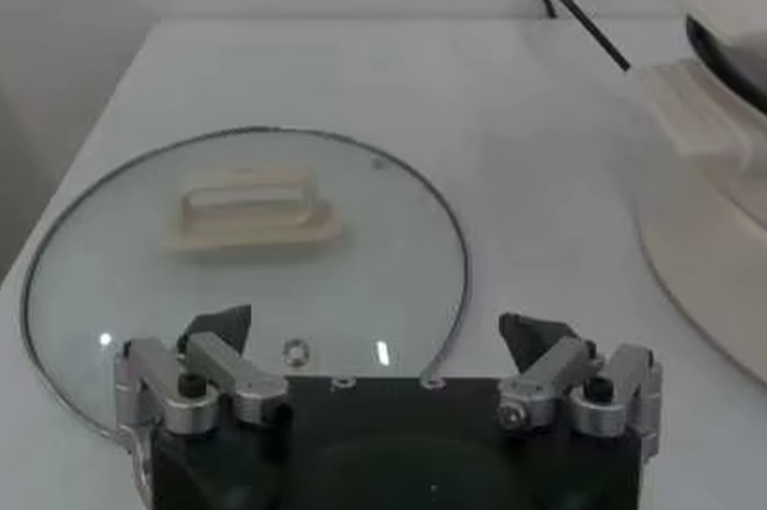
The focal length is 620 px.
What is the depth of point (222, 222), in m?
0.378
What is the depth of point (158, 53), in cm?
62.3
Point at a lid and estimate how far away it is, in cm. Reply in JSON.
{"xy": [276, 220], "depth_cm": 37.9}
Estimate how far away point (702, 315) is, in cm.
35.3
